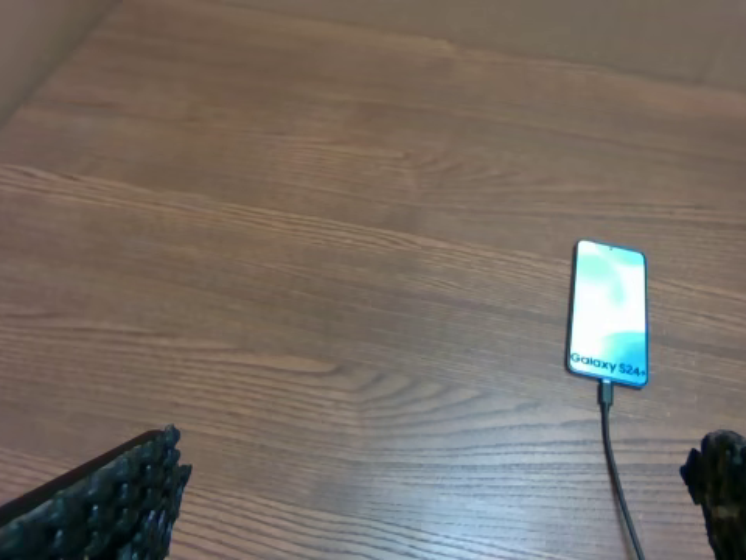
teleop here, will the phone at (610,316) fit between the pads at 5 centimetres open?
no
